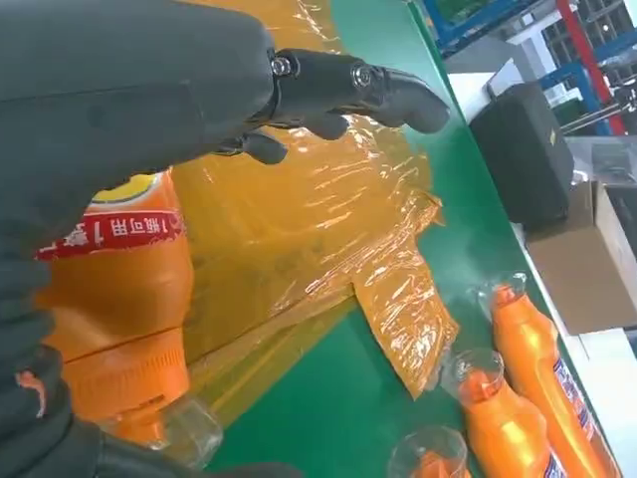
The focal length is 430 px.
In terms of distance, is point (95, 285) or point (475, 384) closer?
point (95, 285)

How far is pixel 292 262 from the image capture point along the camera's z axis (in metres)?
0.32

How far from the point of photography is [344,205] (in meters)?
0.39

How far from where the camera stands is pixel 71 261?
0.16m

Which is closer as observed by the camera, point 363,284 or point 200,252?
point 200,252

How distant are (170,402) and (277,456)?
124 mm

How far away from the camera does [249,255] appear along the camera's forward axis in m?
0.30

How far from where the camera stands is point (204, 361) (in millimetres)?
252

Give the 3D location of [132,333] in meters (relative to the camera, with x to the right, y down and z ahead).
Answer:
(-0.070, 0.036, 0.167)

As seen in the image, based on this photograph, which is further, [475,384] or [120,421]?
[475,384]

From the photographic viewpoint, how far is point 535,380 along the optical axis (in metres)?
0.48

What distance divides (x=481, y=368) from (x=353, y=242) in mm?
180

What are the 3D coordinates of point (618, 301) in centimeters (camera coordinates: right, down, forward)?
(53.8, 11.2, 71.7)

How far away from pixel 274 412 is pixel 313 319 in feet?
0.25

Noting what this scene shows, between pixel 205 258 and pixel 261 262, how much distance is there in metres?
0.04

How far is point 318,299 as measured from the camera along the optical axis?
33.5 centimetres

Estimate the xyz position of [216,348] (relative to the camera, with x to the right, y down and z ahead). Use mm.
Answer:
(-60, 65, 260)

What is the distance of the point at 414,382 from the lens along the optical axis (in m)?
0.39

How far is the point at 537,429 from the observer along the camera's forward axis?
0.39 m

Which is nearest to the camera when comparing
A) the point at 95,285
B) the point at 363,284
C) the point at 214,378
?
the point at 95,285

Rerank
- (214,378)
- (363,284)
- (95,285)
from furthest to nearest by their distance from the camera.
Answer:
(363,284)
(214,378)
(95,285)

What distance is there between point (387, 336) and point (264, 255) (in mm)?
146

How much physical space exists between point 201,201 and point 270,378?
12.4 centimetres
